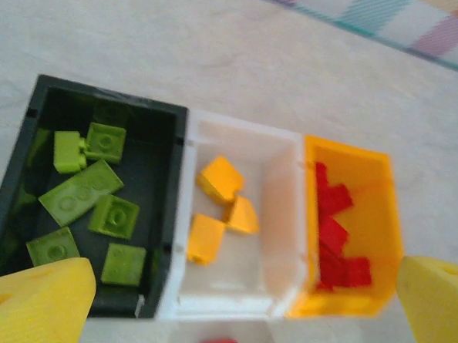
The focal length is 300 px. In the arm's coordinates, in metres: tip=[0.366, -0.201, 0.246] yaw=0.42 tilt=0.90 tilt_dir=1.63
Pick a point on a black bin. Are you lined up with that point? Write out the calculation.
Black bin: pixel (108, 96)
Spot straight below the gripper: (161, 275)
Offset right in the image ≈ -0.055 m
Offset up in the image ≈ 0.139 m
Image right, in the arm's axes = (cos(yaw), sin(yaw)) = (cos(0.42), sin(0.42)) = (0.913, 0.408)
Image up, in the arm's axes = (-sin(yaw), cos(yaw)) = (-0.408, 0.913)
Move = offset right × image right + offset up × image up = -0.055 × (0.913, 0.408) + 0.139 × (-0.408, 0.913) = (-0.107, 0.104) m
New position = tip + move = (0.366, -0.201) + (-0.107, 0.104) = (0.259, -0.097) m
Distance to move = √((-0.107)² + 0.104²) = 0.149 m
Lined up (within 0.02 m)? 0.149 ≥ 0.02, so no
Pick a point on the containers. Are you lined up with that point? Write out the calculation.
Containers: pixel (231, 306)
Spot straight below the gripper: (161, 275)
Offset right in the image ≈ 0.071 m
Offset up in the image ≈ -0.026 m
Image right, in the arm's axes = (cos(yaw), sin(yaw)) = (cos(0.42), sin(0.42)) = (0.913, 0.408)
Image up, in the arm's axes = (-sin(yaw), cos(yaw)) = (-0.408, 0.913)
Move = offset right × image right + offset up × image up = 0.071 × (0.913, 0.408) + (-0.026) × (-0.408, 0.913) = (0.075, 0.005) m
New position = tip + move = (0.366, -0.201) + (0.075, 0.005) = (0.441, -0.196) m
Distance to move = √(0.075² + 0.005²) = 0.075 m
Lined up (within 0.02 m)? 0.075 ≥ 0.02, so no
